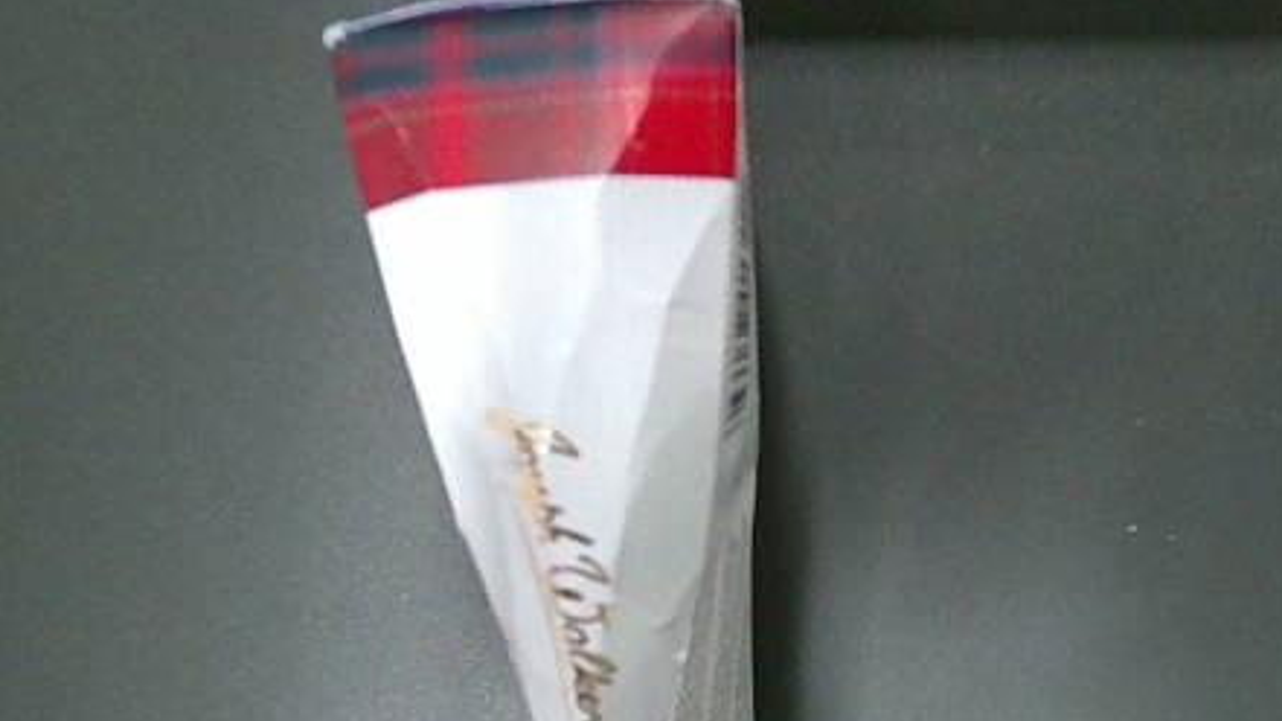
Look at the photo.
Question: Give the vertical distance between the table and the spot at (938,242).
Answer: about 0.0cm

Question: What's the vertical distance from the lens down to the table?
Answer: about 21.6cm

